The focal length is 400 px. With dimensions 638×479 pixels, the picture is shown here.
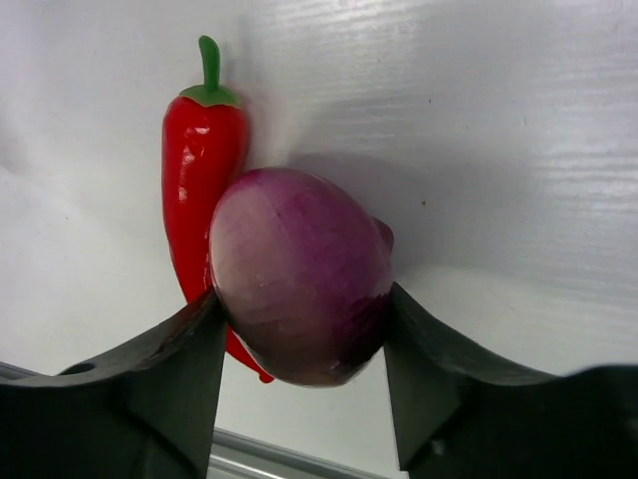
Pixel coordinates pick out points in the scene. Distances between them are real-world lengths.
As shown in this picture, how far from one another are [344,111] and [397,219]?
4.8cm

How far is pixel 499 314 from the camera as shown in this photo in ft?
0.539

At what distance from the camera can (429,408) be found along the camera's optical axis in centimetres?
9.4

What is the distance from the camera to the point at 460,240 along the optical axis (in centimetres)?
15.6

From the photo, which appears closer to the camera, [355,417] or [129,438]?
[129,438]

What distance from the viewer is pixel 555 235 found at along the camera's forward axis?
0.467 feet

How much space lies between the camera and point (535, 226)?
143mm

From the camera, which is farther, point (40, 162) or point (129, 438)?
point (40, 162)

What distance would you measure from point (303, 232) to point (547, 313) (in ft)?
0.360

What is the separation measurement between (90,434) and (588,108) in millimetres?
153

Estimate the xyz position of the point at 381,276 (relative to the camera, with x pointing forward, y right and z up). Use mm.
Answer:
(124, 19, -11)

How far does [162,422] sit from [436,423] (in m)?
0.061

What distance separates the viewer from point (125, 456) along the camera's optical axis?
72 millimetres

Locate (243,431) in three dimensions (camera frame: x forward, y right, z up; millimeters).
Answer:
(269, -53, -130)

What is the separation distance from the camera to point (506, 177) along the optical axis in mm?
140

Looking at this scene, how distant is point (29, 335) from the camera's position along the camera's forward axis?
315mm

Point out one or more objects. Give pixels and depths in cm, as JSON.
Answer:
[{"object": "round purple-red onion", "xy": [299, 278], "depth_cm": 11.1}, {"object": "long red chili", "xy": [197, 170], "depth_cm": 15.2}]

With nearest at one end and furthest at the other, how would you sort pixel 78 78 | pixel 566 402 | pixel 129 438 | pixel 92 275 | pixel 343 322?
pixel 566 402
pixel 129 438
pixel 343 322
pixel 78 78
pixel 92 275
